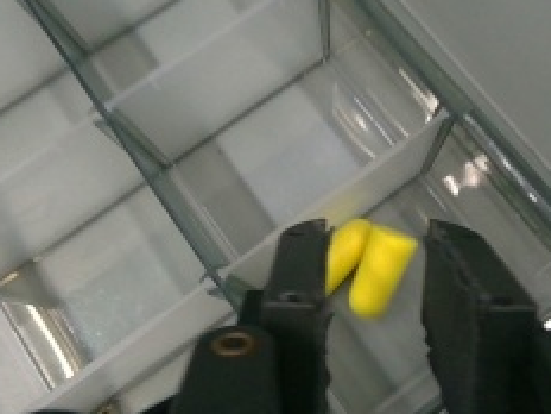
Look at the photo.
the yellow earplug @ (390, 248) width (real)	1 cm.
